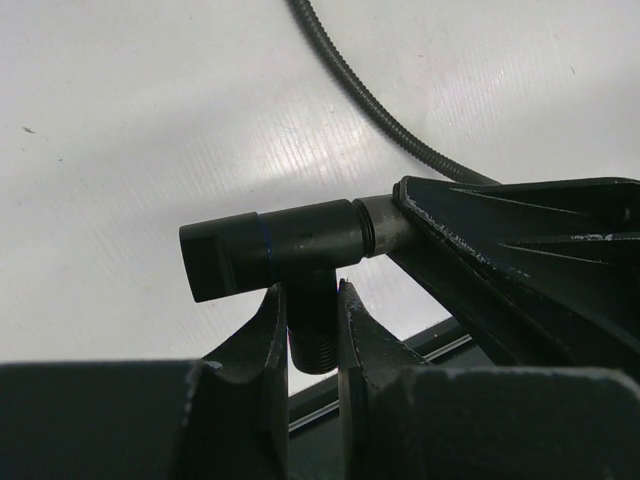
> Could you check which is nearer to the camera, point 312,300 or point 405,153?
Point 312,300.
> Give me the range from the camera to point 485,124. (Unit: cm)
Approx. 34 centimetres.
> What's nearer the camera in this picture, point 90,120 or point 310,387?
Point 90,120.
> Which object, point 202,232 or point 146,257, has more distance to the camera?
Point 146,257.
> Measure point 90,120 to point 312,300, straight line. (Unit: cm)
Approx. 23 centimetres.
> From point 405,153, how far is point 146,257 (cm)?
Approx. 22 centimetres.
